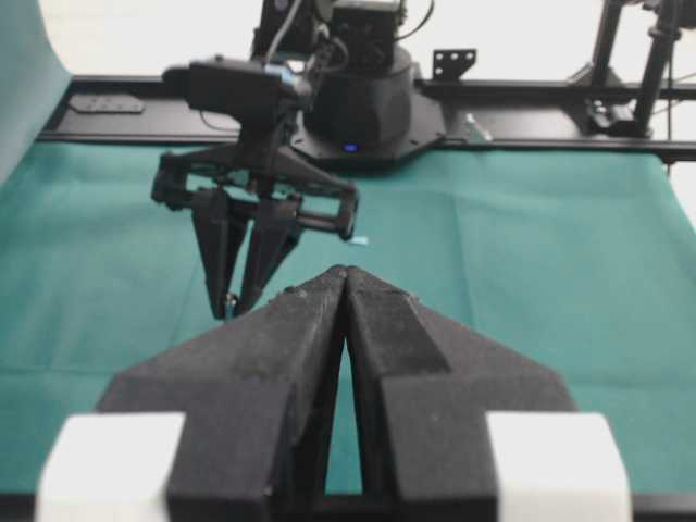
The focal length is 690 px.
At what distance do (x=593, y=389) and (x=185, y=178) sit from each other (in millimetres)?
319

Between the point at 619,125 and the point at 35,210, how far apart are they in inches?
25.52

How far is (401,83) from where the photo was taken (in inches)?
29.02

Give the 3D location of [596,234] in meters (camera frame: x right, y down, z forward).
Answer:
(0.239, -0.020, 0.633)

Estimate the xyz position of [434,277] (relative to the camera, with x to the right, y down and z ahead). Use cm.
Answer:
(8.2, 1.8, 57.7)

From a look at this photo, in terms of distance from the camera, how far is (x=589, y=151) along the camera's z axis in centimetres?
75.8

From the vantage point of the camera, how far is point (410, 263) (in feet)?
1.95

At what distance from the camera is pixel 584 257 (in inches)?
23.79

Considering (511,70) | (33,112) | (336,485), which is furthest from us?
(511,70)

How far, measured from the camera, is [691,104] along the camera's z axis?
0.89 m

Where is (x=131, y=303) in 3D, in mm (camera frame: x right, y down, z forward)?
(-160, 37, 541)

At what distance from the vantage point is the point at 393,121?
0.74 m

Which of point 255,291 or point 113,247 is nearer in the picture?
point 255,291

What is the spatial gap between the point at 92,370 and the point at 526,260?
0.36 m

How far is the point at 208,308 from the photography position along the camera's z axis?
1.768ft

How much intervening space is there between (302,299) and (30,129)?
2.361ft

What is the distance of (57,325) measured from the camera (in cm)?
51.9

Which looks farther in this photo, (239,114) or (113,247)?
(113,247)

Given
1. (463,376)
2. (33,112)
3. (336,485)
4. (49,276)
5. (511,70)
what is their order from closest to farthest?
(463,376) < (336,485) < (49,276) < (33,112) < (511,70)

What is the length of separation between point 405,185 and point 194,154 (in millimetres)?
283

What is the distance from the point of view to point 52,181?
26.59 inches

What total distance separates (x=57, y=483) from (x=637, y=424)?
0.48m

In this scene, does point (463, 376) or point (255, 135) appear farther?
point (255, 135)
